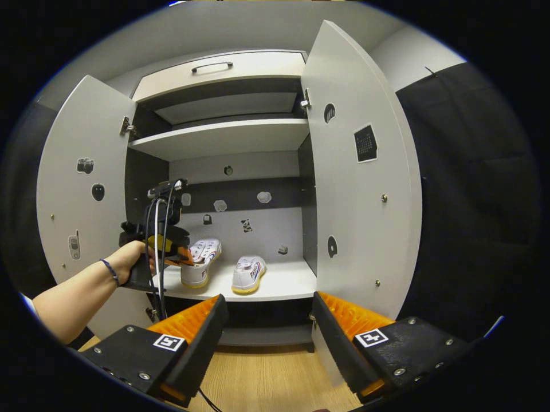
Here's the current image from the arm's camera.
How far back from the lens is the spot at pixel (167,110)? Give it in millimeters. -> around 448 mm
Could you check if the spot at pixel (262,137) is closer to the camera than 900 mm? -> yes
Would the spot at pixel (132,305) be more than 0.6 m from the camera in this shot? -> no
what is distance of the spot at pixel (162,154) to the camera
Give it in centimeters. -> around 49.6 cm
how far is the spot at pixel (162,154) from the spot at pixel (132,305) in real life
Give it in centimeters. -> around 52.3 cm
